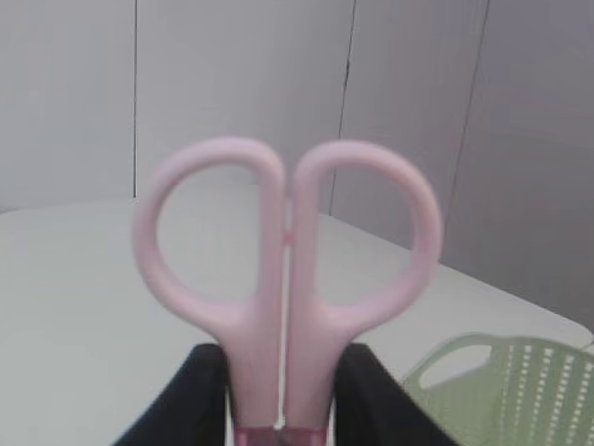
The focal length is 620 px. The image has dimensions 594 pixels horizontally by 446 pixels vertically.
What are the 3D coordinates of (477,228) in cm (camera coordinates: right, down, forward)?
(37.8, 1.1, 131.6)

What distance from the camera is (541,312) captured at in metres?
0.662

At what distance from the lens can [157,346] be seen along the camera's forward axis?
1.724 feet

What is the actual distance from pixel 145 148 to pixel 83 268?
0.262 m

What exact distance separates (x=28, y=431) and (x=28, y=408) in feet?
0.085

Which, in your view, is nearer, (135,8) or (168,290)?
(168,290)

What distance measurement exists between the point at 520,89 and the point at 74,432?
1.062 m

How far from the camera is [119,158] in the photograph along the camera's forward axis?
0.855 metres

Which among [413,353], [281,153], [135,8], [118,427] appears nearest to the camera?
[118,427]

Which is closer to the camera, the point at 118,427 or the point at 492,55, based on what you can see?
the point at 118,427

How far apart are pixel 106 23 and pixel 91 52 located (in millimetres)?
42

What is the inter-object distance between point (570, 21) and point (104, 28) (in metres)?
0.815

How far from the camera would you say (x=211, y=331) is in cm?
11.2

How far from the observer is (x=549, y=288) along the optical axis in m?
1.222

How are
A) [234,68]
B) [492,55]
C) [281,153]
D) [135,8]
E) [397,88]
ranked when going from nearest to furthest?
[135,8]
[234,68]
[281,153]
[397,88]
[492,55]

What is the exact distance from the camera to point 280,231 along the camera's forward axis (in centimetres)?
10.7

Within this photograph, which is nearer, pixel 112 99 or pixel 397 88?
pixel 112 99

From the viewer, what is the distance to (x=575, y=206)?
3.818 ft

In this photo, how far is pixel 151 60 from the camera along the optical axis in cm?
83.6

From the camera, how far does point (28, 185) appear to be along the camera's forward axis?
790 millimetres

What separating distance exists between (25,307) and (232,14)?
0.526 m

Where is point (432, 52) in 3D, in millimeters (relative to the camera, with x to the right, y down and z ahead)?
(254, -321, 1179)

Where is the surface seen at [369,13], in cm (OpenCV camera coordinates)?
(12.2, -35.4, 105.4)
